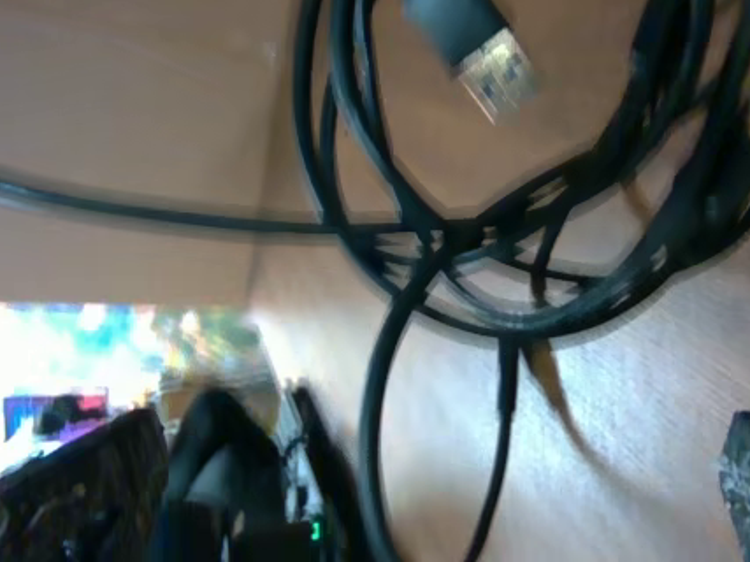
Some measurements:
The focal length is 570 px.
How far does the plug @ (452, 9) lie from the point of view of this shot? Report lengths in millimeters. 128 millimetres.
does the gripper's pointing line pass within 27 millimetres of the plug @ (452, 9) No.
